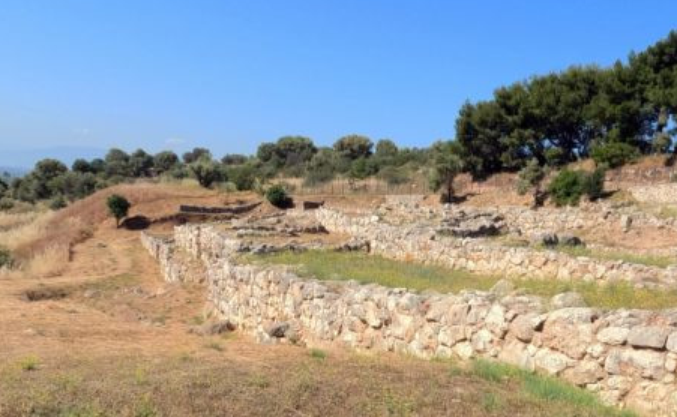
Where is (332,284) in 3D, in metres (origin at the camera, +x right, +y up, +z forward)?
(-0.10, -1.54, 12.38)

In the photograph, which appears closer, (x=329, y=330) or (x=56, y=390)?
(x=56, y=390)

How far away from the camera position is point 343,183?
50311 millimetres

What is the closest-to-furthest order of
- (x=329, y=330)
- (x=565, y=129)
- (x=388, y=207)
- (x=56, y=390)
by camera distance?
1. (x=56, y=390)
2. (x=329, y=330)
3. (x=388, y=207)
4. (x=565, y=129)

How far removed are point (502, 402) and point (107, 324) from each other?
32.2 ft

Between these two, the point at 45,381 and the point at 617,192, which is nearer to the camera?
the point at 45,381

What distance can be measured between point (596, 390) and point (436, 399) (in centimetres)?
206

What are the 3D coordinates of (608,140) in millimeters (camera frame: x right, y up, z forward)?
(19080, 4823, 42022)

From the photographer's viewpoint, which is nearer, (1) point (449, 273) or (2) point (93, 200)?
(1) point (449, 273)

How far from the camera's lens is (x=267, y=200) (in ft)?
129

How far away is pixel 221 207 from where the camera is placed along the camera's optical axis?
1487 inches

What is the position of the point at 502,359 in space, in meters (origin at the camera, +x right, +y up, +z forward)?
(2.24, -2.07, 8.09)

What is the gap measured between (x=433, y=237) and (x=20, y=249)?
19.4m

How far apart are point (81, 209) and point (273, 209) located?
10639mm

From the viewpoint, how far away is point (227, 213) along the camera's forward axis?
3688 cm

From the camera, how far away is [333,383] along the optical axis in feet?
22.4

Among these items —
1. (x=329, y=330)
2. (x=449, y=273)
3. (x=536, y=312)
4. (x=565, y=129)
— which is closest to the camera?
(x=536, y=312)

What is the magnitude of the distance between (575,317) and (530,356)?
0.87 meters

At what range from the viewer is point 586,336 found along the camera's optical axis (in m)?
6.95

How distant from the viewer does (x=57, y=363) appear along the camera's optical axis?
836 cm

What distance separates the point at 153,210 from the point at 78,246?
20.2ft

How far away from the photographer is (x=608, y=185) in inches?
1390

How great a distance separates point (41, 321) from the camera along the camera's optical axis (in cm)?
1313
